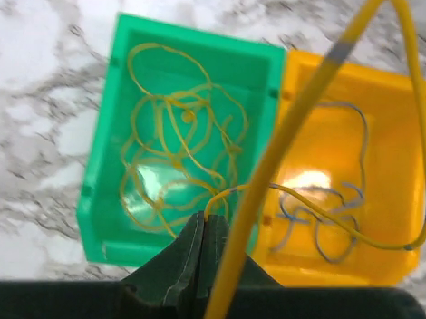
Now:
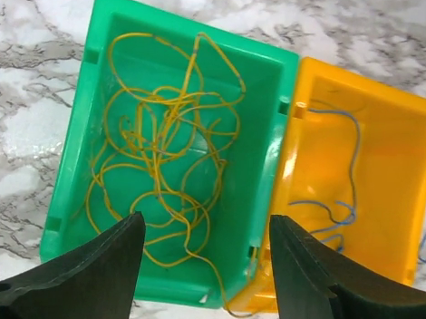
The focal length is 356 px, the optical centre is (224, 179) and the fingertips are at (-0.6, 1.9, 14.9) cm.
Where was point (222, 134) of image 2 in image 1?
[234, 128]
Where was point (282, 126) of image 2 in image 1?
[273, 109]
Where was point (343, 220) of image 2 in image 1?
[353, 202]
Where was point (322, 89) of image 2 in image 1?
[306, 75]
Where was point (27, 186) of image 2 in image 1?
[75, 178]
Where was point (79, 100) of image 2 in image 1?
[105, 99]
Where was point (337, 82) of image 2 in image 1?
[318, 68]
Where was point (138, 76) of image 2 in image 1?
[160, 86]
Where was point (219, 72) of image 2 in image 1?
[225, 75]
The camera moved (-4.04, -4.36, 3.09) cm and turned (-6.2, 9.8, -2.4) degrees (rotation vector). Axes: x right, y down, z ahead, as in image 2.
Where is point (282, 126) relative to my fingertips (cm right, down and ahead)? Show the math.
In image 1: (273, 109)
Lens distortion: small
Corrected for the turn = (273, 109) rotated by (6.2, -9.8, 2.4) degrees = (216, 70)
Disparity in x = 216 - 282 = -66 px
Pixels from centre = 216 - 224 = -8 px
Depth = (focal length × move right - pixels from centre × move ahead) / disparity = (356 × (-4.04) - (-8) × 3.09) / (-66) = (-1438.24 - (-24.72)) / (-66) = -1413.52 / (-66) = 21.4 cm
Right of the camera = (x - centre x) × depth / focal length = (282 - 224) × 21.4 / 356 = 3.5 cm
Down from the camera = (y - centre y) × depth / focal length = (126 - 179) × 21.4 / 356 = -3.2 cm
From the fingertips = (right, down, depth) - fingertips = (3.5, -3.2, 21.4) - (-0.6, 1.9, 14.9) = (4.1, -5.1, 6.5) cm
If I closed now, would that point be between the fingertips? no
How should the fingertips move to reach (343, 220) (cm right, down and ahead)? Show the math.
In image 1: (353, 202)
Lens distortion: small
Corrected for the turn = (353, 202) rotated by (6.2, -9.8, 2.4) degrees = (287, 167)
Disparity in x = 287 - 343 = -56 px
Pixels from centre = 287 - 224 = 63 px
Depth = (focal length × move right - pixels from centre × move ahead) / disparity = (356 × (-4.04) - 63 × 3.09) / (-56) = (-1438.24 - 194.67) / (-56) = -1632.91 / (-56) = 29.2 cm
Right of the camera = (x - centre x) × depth / focal length = (343 - 224) × 29.2 / 356 = 9.8 cm
Down from the camera = (y - centre y) × depth / focal length = (220 - 179) × 29.2 / 356 = 3.4 cm
From the fingertips = (right, down, depth) - fingertips = (9.8, 3.4, 29.2) - (-0.6, 1.9, 14.9) = (10.4, 1.5, 14.3) cm
If I closed now, would that point be between the fingertips? no
